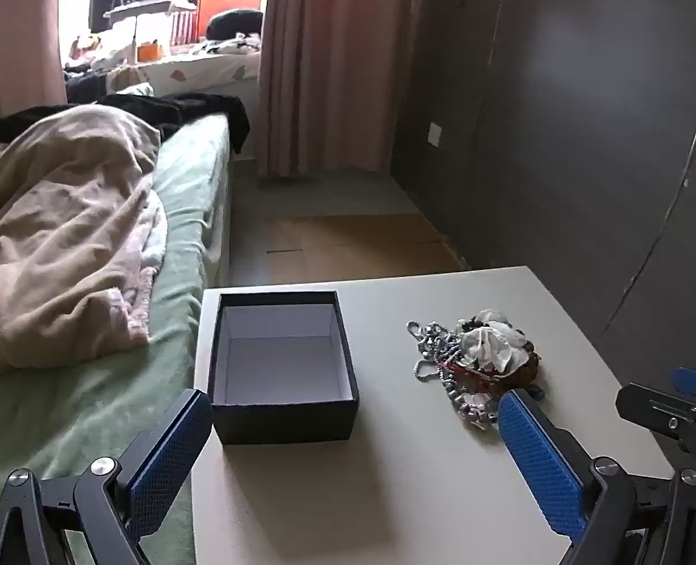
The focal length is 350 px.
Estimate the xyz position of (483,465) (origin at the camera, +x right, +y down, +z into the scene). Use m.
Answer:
(0.109, 0.147, 0.240)

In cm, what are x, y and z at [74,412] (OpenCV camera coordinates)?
(-24.7, 11.4, 22.8)

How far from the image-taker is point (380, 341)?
340 millimetres

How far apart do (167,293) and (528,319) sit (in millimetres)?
427

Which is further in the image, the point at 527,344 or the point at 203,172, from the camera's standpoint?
the point at 203,172

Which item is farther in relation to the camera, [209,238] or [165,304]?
[209,238]

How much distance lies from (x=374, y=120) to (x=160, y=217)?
128.7cm

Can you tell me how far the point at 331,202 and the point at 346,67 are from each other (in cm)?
62.8

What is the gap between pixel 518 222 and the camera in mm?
910

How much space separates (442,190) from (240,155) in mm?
959

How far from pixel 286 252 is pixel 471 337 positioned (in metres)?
0.96

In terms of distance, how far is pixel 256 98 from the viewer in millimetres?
1415

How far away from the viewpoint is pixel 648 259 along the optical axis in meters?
0.51

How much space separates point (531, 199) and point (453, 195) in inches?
16.30

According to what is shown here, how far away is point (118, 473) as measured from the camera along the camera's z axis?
0.192ft

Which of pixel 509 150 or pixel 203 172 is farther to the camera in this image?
pixel 509 150

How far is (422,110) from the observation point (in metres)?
1.37

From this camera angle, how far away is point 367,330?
0.35 metres

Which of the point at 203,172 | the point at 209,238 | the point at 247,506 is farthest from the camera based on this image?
the point at 203,172

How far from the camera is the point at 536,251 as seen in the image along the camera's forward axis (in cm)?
84.8

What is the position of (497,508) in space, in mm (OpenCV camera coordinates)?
(113, 172, 208)

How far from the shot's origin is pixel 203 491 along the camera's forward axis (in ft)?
0.67

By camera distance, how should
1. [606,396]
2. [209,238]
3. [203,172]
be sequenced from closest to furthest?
[606,396], [209,238], [203,172]
